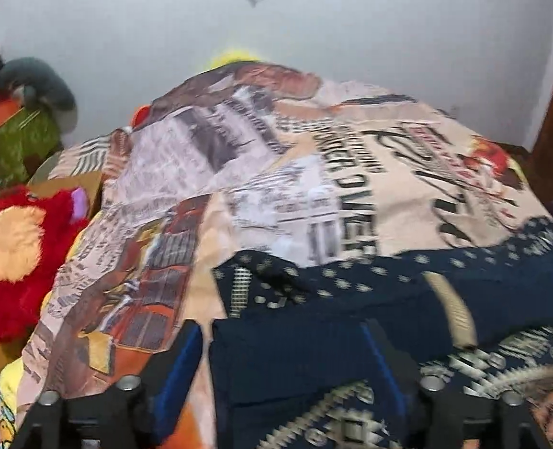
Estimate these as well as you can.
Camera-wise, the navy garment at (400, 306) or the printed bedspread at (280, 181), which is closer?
The navy garment is closer to the camera.
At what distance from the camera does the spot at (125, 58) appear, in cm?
Its depth is about 109.7cm.
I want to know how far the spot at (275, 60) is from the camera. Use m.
1.245m.
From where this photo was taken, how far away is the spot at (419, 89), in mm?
I'd say 1390mm.
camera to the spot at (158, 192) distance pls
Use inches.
Close to 16.5in.
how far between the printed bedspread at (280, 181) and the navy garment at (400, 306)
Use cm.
Roughly 23.2cm.
